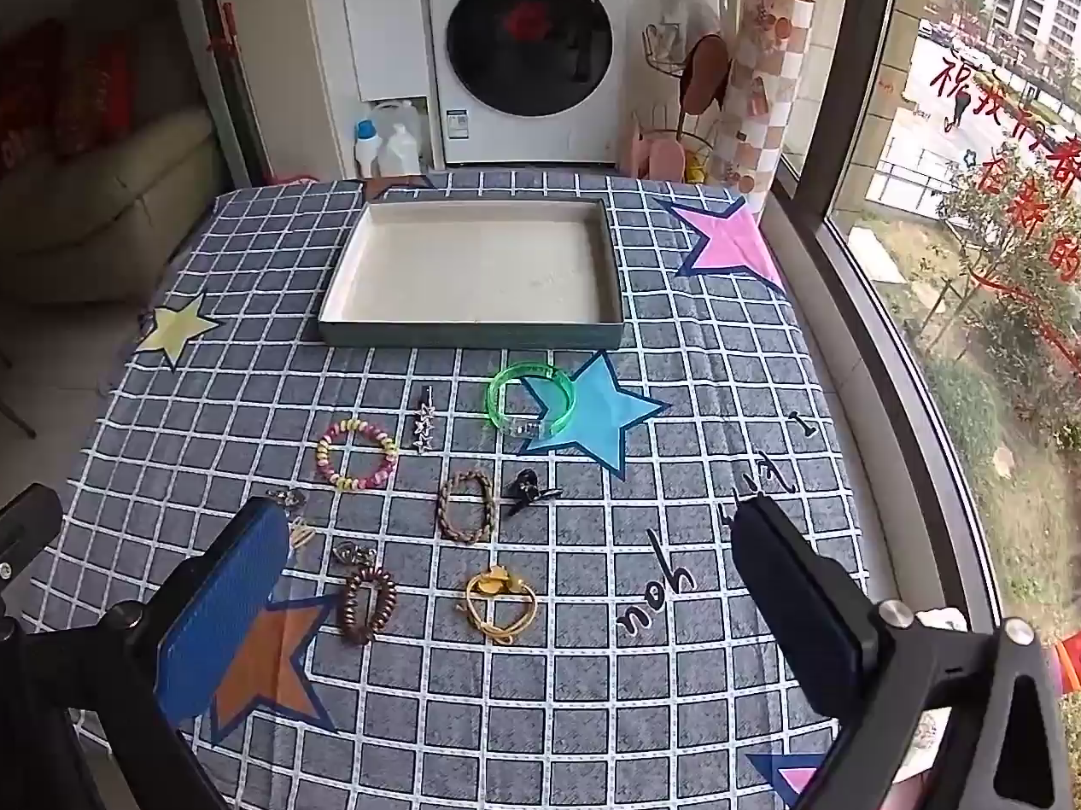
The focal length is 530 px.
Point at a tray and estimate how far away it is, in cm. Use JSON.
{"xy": [429, 273], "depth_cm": 56.8}
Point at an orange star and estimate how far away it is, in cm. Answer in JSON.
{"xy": [263, 673], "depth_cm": 30.3}
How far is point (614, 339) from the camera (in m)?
0.481
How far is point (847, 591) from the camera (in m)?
0.069
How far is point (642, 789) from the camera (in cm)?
25.1
